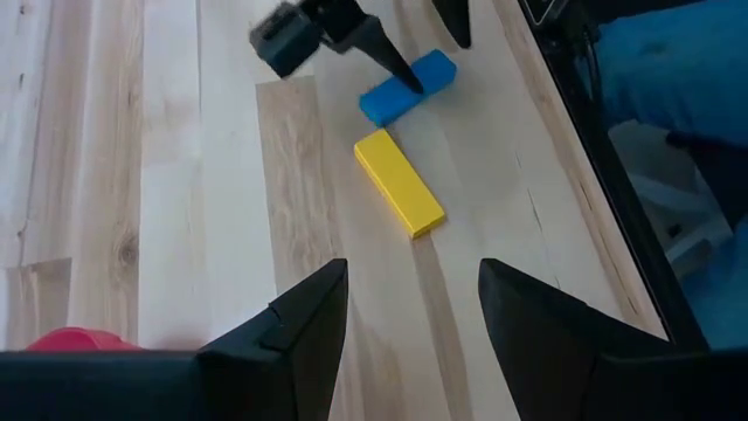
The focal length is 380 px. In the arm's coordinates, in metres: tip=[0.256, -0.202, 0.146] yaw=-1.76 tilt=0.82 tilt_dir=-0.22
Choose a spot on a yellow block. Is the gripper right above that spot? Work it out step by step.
Yellow block: at (399, 183)
Where the gripper would land: (387, 346)
Error right in the picture ~ 0.007 m
Error up in the picture ~ 0.098 m
Picture right, in the arm's axes = (cos(yaw), sin(yaw)) = (cos(-1.76), sin(-1.76)) = (-0.188, -0.982)
Picture up, in the arm's axes = (-sin(yaw), cos(yaw)) = (0.982, -0.188)
Move = error right * picture right + error up * picture up = 0.007 * (-0.188, -0.982) + 0.098 * (0.982, -0.188) = (0.095, -0.025) m
Goal = tip + move = (0.256, -0.202) + (0.095, -0.025) = (0.351, -0.227) m
Length of the move = sqrt(0.095**2 + (-0.025)**2) = 0.098 m
Lined up (within 0.02 m)? 0.098 >= 0.02, so no
